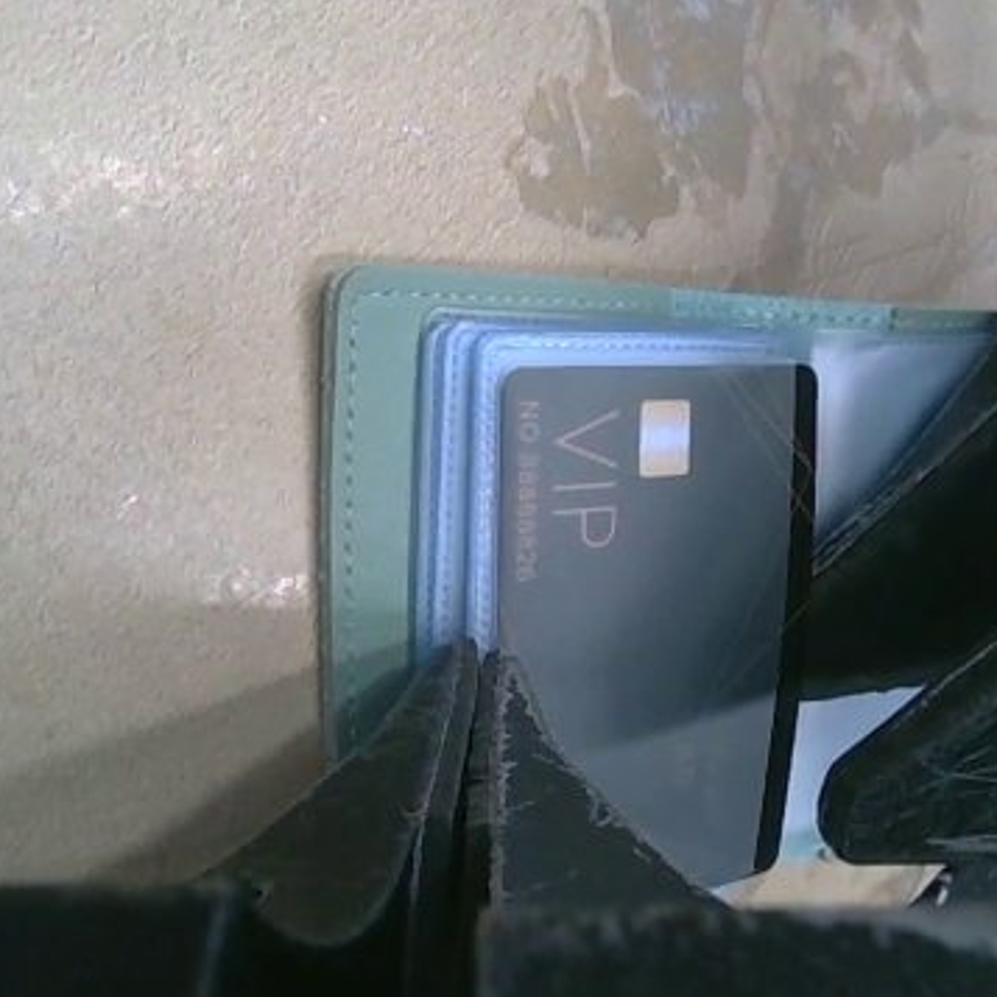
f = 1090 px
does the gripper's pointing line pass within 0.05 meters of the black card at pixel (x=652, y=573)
yes

